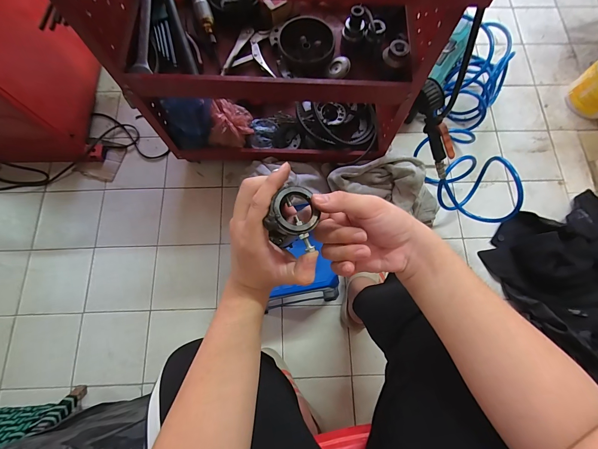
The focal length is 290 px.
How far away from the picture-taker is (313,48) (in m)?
0.732

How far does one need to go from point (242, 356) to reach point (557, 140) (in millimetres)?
1377

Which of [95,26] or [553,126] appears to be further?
[553,126]

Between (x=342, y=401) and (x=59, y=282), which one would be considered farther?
(x=59, y=282)

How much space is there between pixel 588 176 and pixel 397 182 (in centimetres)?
76.9

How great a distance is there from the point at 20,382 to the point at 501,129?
1838mm

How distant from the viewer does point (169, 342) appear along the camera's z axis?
88.6 cm

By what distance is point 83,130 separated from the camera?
1.061 meters

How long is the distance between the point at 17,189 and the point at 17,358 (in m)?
0.578

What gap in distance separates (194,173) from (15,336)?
0.733 m

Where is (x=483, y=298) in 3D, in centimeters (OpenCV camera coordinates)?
(18.5, 7.4, 29.5)

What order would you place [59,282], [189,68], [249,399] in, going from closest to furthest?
[249,399]
[189,68]
[59,282]

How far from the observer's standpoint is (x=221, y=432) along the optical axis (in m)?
0.290

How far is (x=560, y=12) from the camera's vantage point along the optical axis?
130.5 centimetres

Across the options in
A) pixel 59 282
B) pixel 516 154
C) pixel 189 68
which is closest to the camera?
pixel 189 68

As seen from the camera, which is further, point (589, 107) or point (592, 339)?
point (589, 107)

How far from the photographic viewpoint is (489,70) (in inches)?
39.78

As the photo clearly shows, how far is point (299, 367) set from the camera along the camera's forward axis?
0.860 m

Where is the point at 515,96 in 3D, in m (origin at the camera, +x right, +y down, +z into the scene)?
(0.867, -0.512, 1.177)

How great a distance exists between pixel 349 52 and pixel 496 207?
2.398ft

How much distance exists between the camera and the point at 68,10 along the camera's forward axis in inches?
20.29

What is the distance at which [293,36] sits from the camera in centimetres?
75.6

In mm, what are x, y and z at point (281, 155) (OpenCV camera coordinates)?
(-58, -222, 953)
